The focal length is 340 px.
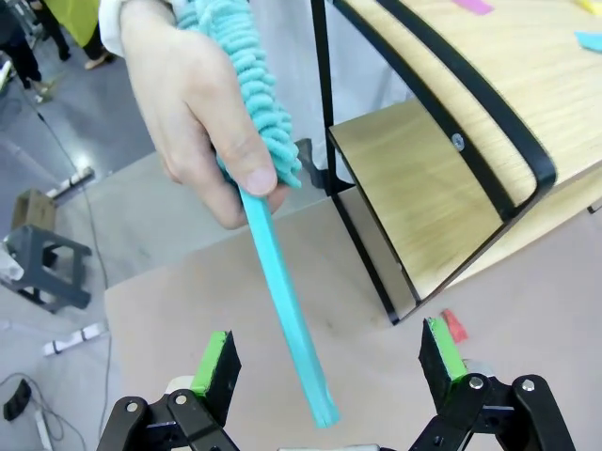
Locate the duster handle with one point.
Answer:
(287, 311)

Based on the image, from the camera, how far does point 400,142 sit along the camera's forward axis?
13.07 inches

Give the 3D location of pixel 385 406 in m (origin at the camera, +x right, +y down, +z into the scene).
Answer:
(0.099, 0.217, 0.379)

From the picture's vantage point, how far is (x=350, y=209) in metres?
0.489

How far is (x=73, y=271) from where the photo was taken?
4.792 feet

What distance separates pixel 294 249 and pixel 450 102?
1.192 feet

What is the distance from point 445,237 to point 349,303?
0.607 ft

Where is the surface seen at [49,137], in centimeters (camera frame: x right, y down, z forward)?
(-196.8, -72.3, 203.1)

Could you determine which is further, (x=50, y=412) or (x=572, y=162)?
(x=50, y=412)

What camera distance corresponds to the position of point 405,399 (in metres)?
0.379

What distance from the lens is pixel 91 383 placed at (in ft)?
4.230

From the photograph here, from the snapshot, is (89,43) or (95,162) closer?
(95,162)

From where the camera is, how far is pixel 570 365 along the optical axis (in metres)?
0.354

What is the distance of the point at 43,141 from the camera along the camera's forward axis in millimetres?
2031

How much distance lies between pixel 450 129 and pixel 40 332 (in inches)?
82.04

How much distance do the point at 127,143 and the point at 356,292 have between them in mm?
1920

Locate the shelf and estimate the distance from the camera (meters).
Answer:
[442,179], 0.311 meters

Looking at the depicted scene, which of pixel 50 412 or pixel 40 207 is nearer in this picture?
pixel 50 412

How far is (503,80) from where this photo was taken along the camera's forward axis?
5.07 inches
